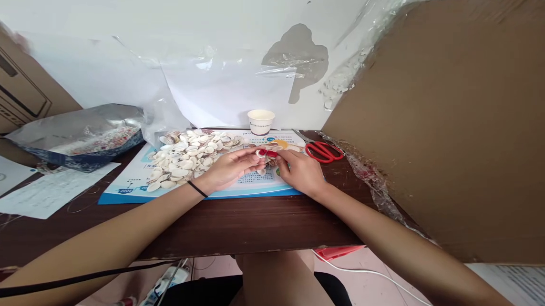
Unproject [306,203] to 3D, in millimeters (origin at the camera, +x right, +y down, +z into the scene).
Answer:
(65, 128, 290)

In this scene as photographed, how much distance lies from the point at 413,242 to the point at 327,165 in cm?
22.0

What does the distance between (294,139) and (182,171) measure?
306mm

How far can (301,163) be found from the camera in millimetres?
262

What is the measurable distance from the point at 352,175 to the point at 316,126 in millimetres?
233

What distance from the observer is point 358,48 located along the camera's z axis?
31.9 centimetres

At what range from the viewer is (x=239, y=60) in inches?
12.84

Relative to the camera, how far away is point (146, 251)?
8.04 inches

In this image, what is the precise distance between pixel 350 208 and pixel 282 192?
0.118 meters

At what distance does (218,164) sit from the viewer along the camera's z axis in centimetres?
27.0

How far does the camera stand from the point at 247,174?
0.326m

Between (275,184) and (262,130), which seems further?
(262,130)

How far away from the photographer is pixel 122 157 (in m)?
0.333

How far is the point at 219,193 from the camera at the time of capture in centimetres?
28.1

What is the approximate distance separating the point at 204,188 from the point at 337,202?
0.726 feet

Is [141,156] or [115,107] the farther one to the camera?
[115,107]

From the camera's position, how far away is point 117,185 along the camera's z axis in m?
0.277

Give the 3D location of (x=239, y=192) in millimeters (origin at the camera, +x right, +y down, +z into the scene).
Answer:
(-63, 101, 285)

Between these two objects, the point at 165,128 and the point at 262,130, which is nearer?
the point at 165,128

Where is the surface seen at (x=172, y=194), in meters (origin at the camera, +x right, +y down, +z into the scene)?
(-0.151, 0.083, 0.224)

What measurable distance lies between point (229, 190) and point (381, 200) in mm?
302
